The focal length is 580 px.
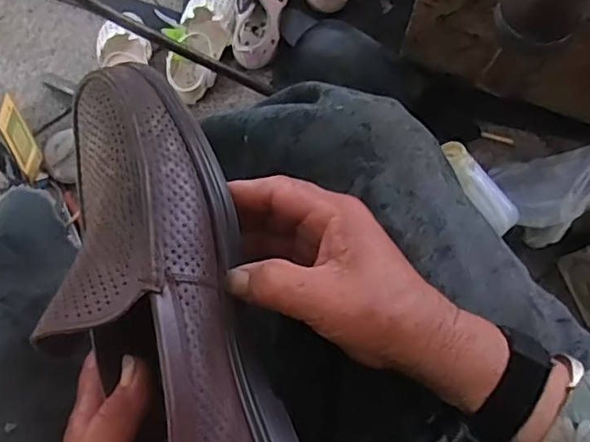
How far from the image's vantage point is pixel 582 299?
754 mm

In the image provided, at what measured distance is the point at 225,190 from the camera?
30.9 cm

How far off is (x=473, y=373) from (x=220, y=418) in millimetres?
120

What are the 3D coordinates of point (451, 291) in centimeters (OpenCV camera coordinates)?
(8.9, 3.9, 34.0)

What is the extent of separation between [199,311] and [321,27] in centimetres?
61.6

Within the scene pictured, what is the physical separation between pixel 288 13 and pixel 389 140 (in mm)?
538

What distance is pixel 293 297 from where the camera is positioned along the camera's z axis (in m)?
0.277

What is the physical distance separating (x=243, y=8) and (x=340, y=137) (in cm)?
51.3

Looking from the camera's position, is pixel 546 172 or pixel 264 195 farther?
pixel 546 172

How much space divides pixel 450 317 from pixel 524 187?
1.676 feet

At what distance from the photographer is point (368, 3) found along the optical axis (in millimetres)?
849

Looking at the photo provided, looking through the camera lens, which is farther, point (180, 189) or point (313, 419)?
point (313, 419)

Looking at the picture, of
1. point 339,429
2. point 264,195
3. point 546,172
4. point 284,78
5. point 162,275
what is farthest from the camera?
point 284,78

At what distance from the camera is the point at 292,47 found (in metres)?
0.815

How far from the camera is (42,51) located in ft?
2.765

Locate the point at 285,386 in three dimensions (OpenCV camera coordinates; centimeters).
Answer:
(-0.7, 10.6, 38.5)

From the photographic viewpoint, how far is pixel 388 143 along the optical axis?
35.2 centimetres

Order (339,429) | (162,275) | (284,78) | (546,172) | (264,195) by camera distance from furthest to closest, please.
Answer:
(284,78) > (546,172) > (339,429) > (264,195) > (162,275)

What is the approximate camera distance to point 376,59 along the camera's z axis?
769mm

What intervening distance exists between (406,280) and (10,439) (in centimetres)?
22.8

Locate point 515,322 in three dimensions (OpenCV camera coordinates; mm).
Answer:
(123, 56, 340)

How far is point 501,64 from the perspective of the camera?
0.735 meters

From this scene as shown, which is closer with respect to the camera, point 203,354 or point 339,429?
point 203,354
